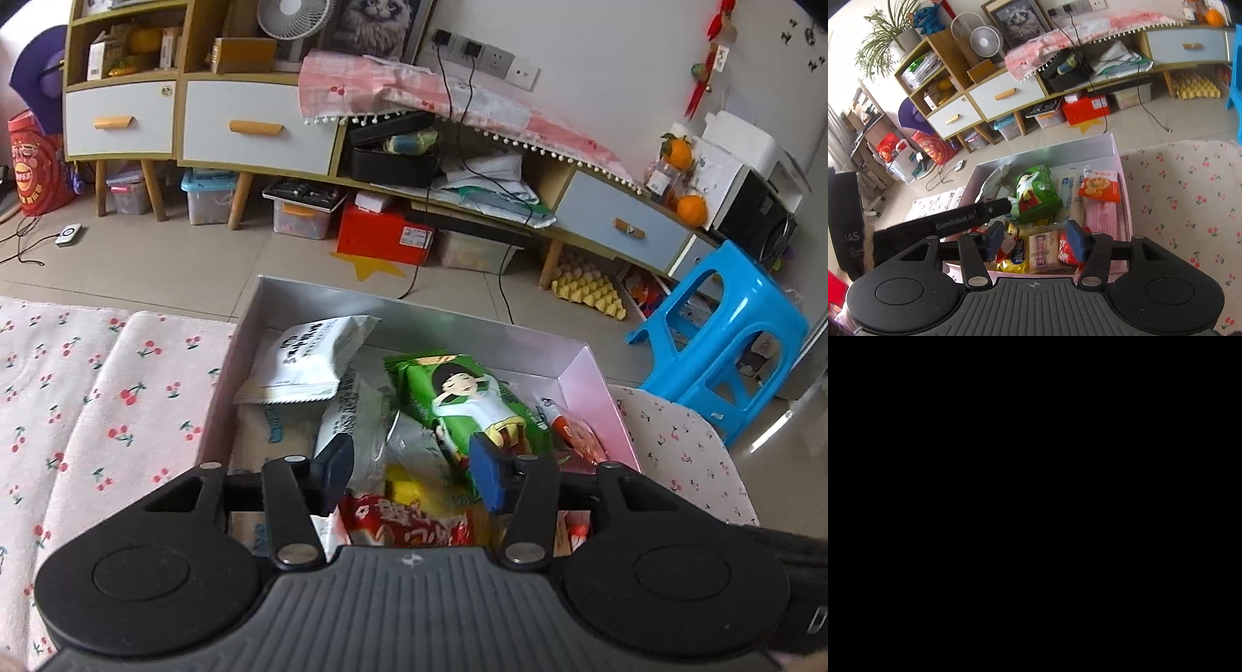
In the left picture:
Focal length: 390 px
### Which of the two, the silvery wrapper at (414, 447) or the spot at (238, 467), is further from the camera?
My answer is the silvery wrapper at (414, 447).

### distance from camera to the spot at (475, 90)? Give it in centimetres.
Depth: 70.2 centimetres.

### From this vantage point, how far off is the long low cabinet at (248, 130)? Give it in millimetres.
About 660 millimetres.

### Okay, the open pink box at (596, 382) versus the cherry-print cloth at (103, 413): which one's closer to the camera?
The cherry-print cloth is closer.

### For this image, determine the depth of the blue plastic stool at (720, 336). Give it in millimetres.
Approximately 648 millimetres.

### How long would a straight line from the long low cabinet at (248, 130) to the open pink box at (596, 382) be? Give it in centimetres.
78.9 centimetres or so.

